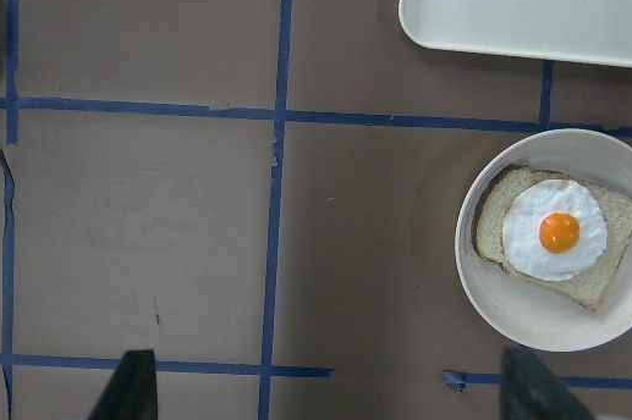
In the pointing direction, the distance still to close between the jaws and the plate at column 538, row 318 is 0.348 meters.
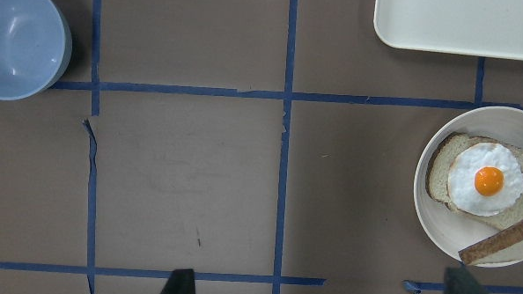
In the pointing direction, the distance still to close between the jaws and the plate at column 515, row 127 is 0.349 meters.
